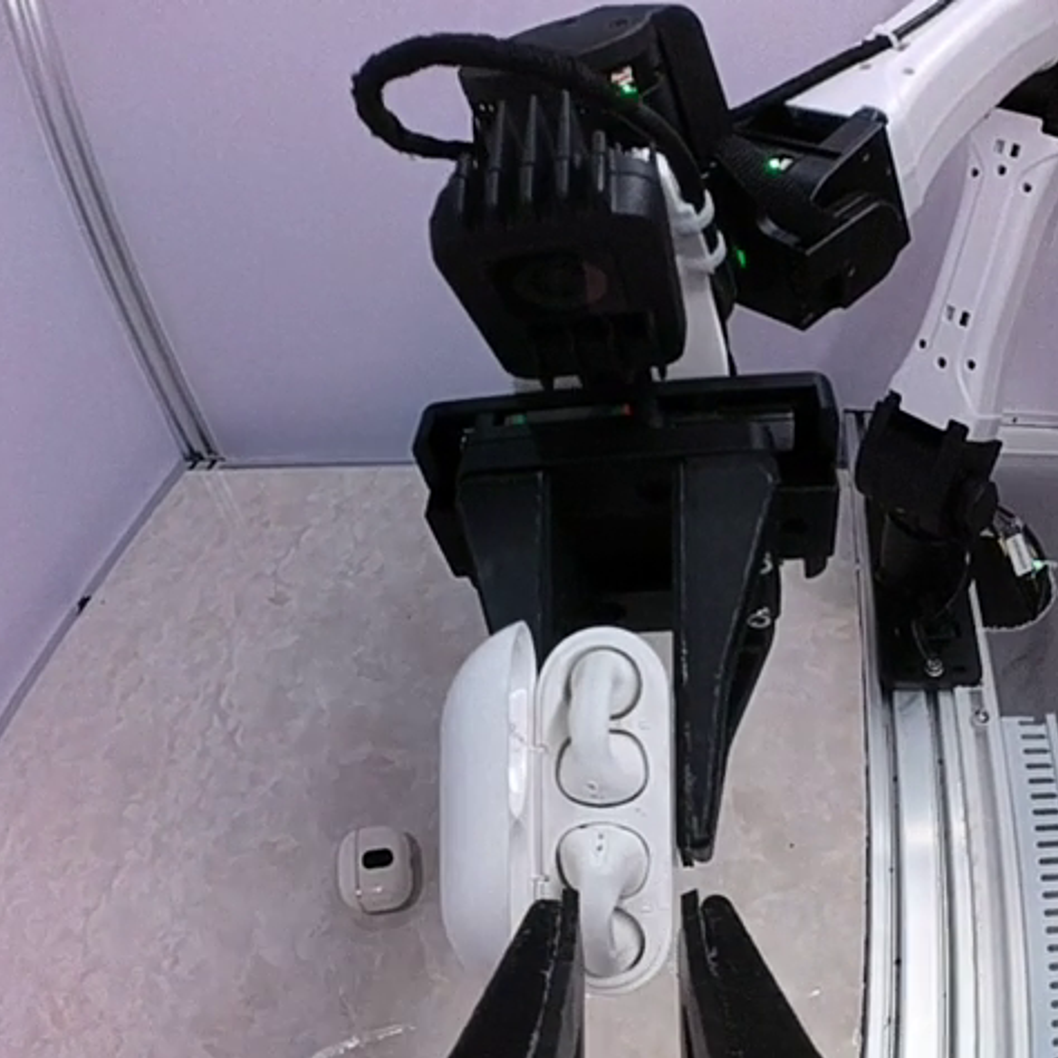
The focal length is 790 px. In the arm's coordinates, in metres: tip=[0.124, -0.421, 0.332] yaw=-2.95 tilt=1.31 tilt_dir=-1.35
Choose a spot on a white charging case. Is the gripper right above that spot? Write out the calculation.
White charging case: at (505, 820)
Spot straight below the gripper: (648, 982)
Error right in the image ~ -0.019 m
Error up in the image ~ 0.021 m
Image right, in the arm's axes = (cos(yaw), sin(yaw)) = (cos(-2.95), sin(-2.95)) = (-0.982, -0.190)
Image up, in the arm's axes = (-sin(yaw), cos(yaw)) = (0.190, -0.982)
Move = error right * image right + error up * image up = -0.019 * (-0.982, -0.190) + 0.021 * (0.190, -0.982) = (0.023, -0.017) m
New position = tip + move = (0.124, -0.421) + (0.023, -0.017) = (0.147, -0.438) m
Length of the move = sqrt(0.023**2 + (-0.017)**2) = 0.029 m
Lined up (within 0.02 m)? 0.029 >= 0.02, so no
